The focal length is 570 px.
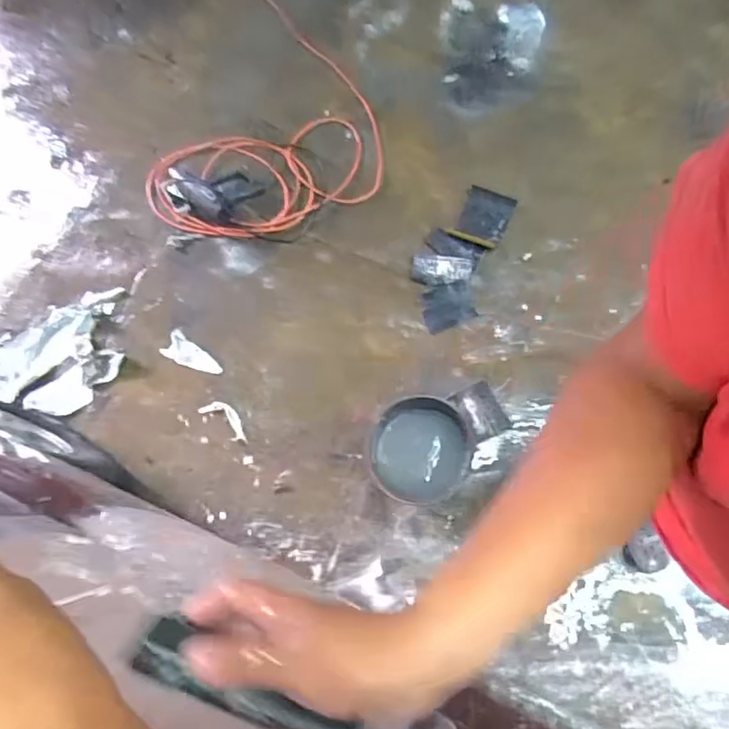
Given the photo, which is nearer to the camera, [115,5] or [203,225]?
[203,225]

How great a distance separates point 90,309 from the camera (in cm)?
162.0

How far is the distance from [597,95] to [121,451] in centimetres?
185.9

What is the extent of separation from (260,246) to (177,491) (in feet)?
2.323

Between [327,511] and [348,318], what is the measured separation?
51.4 centimetres

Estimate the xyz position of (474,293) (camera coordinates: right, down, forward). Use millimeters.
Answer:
(309, -198, 1547)

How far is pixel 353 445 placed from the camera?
57.22 inches

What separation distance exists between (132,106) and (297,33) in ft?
1.889

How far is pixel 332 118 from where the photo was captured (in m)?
1.739

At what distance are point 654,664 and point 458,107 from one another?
5.318ft

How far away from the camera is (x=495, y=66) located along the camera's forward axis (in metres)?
1.792

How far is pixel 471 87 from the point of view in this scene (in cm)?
175.2

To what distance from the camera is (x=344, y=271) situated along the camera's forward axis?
1.595 meters

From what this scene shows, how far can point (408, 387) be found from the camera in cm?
150.1

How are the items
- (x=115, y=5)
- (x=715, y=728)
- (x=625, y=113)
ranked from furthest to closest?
(x=115, y=5) → (x=625, y=113) → (x=715, y=728)

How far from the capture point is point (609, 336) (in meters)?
1.464

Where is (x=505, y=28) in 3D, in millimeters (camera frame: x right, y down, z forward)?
(459, -1086, 1791)

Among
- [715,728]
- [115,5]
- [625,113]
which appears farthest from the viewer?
[115,5]

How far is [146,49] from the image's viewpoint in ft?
6.224

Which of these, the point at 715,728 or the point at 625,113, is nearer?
the point at 715,728

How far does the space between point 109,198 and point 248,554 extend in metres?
1.103

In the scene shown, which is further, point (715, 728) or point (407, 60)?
point (407, 60)

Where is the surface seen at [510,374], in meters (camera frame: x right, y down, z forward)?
(0.396, 0.026, 1.493)
